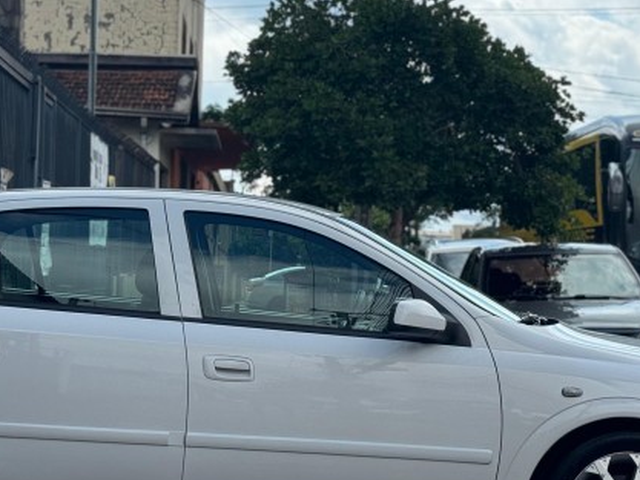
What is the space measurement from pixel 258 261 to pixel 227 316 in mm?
277

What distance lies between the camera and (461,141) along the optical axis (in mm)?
19311

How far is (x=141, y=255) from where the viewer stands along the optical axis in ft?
19.8

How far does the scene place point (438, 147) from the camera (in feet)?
63.2

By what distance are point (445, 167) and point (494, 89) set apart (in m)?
1.16

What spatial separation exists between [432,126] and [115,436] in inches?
545

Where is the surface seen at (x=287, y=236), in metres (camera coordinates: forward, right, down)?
(6.12, -0.13, -0.01)

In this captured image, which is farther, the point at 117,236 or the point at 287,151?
the point at 287,151

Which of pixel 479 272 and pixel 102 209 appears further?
pixel 479 272

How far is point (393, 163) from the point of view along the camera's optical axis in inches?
736

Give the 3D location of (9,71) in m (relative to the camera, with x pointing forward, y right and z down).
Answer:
(12.76, -2.61, -1.42)

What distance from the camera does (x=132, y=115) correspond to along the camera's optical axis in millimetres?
31678

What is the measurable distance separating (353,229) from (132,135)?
2695cm

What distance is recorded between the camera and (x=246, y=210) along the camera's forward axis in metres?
6.17

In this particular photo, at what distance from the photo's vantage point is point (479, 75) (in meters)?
19.3

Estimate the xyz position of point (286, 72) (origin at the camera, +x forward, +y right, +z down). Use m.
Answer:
(19.38, -0.43, -2.13)

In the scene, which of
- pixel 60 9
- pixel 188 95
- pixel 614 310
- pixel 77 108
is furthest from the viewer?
pixel 60 9

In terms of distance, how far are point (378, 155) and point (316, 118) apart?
92cm

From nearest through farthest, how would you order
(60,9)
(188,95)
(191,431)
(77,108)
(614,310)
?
(191,431), (614,310), (77,108), (188,95), (60,9)

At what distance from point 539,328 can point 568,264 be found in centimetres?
840

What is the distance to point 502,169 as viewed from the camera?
19.5m

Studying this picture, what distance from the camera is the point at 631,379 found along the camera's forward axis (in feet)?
19.5
